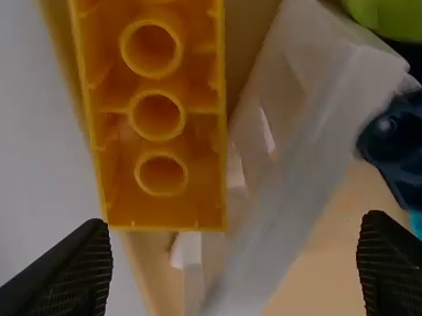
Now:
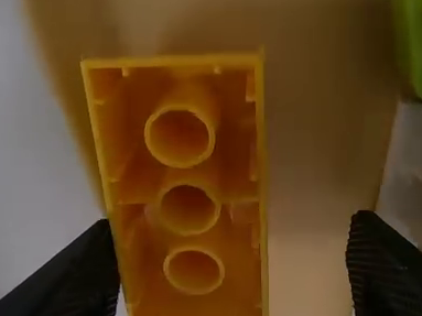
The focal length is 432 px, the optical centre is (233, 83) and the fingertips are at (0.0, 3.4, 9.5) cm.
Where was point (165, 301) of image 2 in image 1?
[136, 203]
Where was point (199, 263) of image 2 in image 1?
[168, 171]
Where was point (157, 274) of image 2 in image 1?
[128, 180]
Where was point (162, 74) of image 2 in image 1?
out of view
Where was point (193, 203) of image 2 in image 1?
[162, 113]
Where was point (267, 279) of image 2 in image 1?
[227, 179]
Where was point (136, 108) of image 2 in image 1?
[114, 27]
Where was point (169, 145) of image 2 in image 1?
[142, 58]
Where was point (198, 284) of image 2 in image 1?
[165, 187]
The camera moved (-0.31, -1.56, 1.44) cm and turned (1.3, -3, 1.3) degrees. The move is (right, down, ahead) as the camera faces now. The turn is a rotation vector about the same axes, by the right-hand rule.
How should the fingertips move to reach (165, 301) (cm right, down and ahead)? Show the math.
In image 1: (136, 203)
Lens distortion: small
Without the rotation = (136, 203) rotated by (-1.3, 3, -1.3) degrees = (162, 214)
Disparity in y = 214 - 301 = -87 px
Pixels from centre = 214 - 83 = 131 px
Depth = (focal length * move down - pixels from centre * move ahead) / disparity = (432 * (-1.56) - 131 * 1.44) / (-87) = (-673.92 - 188.64) / (-87) = -862.56 / (-87) = 9.9 cm
Right of the camera = (x - centre x) * depth / focal length = (165 - 233) * 9.9 / 432 = -1.6 cm
Down from the camera = (y - centre y) * depth / focal length = (301 - 83) * 9.9 / 432 = 5.0 cm
Offset = (right, down, depth) - fingertips = (-1.6, 5.0, 9.9) - (0.0, 3.4, 9.5) = (-1.6, 1.6, 0.4) cm
Between the fingers? maybe
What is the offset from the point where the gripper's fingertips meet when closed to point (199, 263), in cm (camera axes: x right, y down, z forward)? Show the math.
In image 1: (168, 171)
Lens distortion: small
Without the rotation = (168, 171) rotated by (-1.3, 3, -1.3) degrees = (193, 182)
Disparity in y = 182 - 263 = -81 px
Pixels from centre = 182 - 83 = 99 px
Depth = (focal length * move down - pixels from centre * move ahead) / disparity = (432 * (-1.56) - 99 * 1.44) / (-81) = (-673.92 - 142.56) / (-81) = -816.48 / (-81) = 10.1 cm
Right of the camera = (x - centre x) * depth / focal length = (199 - 233) * 10.1 / 432 = -0.8 cm
Down from the camera = (y - centre y) * depth / focal length = (263 - 83) * 10.1 / 432 = 4.2 cm
Offset = (right, down, depth) - fingertips = (-0.8, 4.2, 10.1) - (0.0, 3.4, 9.5) = (-0.8, 0.8, 0.6) cm
Between the fingers? yes
